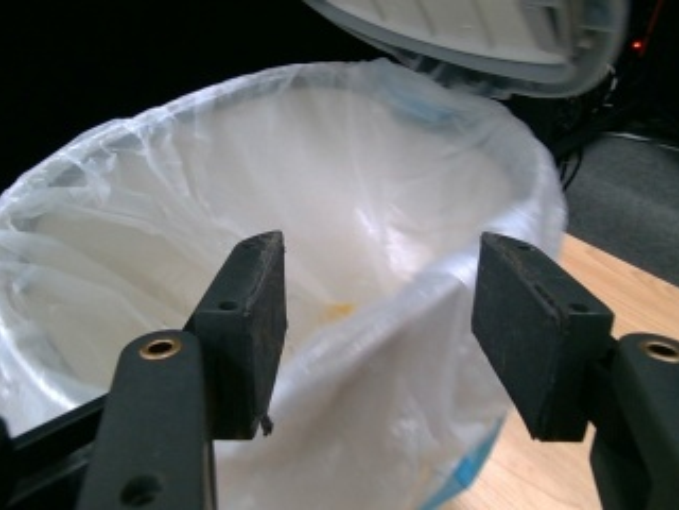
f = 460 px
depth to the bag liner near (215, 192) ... 25.6 cm
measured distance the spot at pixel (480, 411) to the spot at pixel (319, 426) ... 6.3 cm
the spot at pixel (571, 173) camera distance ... 160.4 cm
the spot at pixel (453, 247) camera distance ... 25.2 cm
